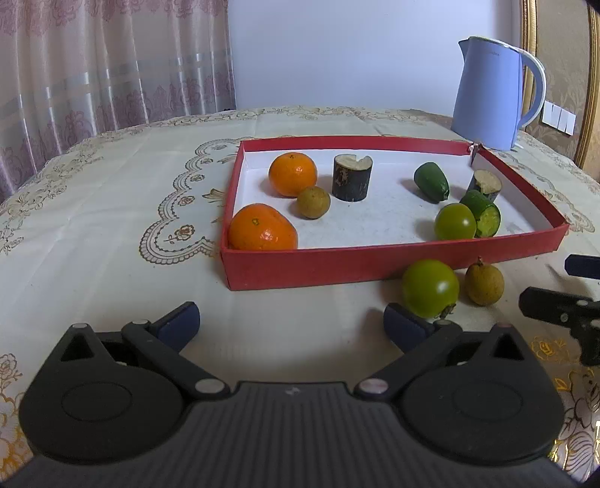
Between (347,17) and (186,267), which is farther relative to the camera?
(347,17)

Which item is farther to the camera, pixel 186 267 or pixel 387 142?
pixel 387 142

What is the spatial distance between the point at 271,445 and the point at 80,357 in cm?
7.5

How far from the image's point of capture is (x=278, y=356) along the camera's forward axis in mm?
134

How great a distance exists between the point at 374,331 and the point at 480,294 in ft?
0.248

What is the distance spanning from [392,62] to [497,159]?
87.7cm

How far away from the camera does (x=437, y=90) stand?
0.915 meters

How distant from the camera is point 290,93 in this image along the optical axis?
1115 millimetres

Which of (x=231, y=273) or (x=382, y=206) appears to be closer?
(x=231, y=273)

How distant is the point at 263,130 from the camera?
17.05 inches

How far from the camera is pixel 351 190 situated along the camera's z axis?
24.0 centimetres

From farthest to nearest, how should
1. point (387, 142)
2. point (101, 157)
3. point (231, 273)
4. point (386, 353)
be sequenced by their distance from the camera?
1. point (101, 157)
2. point (387, 142)
3. point (231, 273)
4. point (386, 353)

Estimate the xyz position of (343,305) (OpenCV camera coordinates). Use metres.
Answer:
(0.030, 0.040, 0.159)

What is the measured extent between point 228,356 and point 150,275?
0.089 metres

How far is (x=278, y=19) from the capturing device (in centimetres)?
91.3

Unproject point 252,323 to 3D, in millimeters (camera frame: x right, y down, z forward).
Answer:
(-23, 48, 151)

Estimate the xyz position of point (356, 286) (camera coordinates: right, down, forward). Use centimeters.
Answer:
(4.0, 3.0, 17.1)

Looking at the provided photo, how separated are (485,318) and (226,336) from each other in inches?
6.32

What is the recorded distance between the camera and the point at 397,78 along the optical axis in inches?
37.05

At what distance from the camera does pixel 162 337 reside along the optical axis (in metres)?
0.099

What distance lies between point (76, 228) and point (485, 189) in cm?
41.8

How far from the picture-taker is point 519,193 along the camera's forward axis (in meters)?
0.241

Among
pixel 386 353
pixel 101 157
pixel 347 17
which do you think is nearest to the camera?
pixel 386 353
